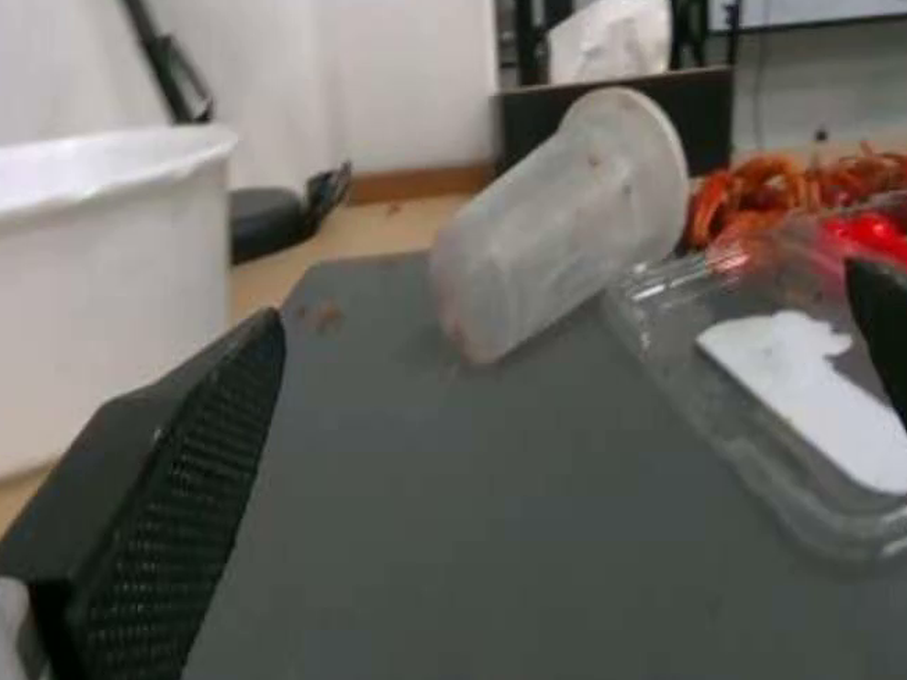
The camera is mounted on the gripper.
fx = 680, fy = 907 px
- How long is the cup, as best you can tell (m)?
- That's around 0.157 m.
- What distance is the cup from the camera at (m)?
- It's about 0.340 m away.
